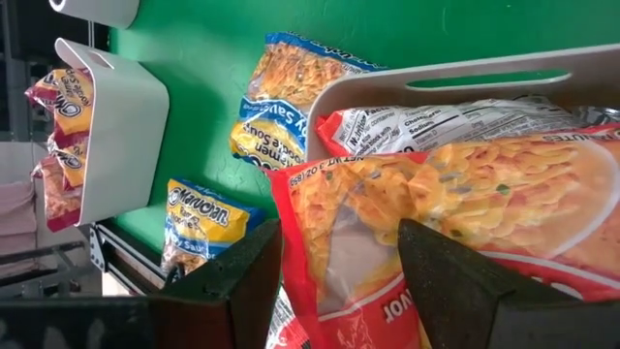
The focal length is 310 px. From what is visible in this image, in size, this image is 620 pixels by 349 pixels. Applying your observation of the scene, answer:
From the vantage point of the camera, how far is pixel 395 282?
0.11m

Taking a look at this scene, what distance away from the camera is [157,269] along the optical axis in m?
0.40

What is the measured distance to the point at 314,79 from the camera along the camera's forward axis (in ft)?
0.68

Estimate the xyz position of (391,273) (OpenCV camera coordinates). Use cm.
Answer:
(2.7, 3.3, 10.7)

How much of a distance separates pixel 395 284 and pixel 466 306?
41 millimetres

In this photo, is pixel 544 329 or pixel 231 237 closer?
pixel 544 329

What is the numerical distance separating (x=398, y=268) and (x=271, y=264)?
46 millimetres

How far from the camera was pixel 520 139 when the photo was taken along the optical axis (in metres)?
0.10

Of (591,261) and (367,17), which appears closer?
(591,261)

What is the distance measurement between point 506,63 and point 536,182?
46 mm

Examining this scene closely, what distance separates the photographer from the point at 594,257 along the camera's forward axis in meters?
0.09

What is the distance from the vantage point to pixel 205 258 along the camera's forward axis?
306mm

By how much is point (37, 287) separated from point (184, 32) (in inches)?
132.40

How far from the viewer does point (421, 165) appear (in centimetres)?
10.9

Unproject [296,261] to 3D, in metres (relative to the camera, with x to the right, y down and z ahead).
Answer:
(-0.006, 0.030, 0.114)

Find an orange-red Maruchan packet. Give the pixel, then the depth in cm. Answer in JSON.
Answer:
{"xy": [455, 209], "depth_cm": 10.0}

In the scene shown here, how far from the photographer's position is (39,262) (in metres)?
2.94

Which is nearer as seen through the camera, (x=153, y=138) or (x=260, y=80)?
(x=260, y=80)
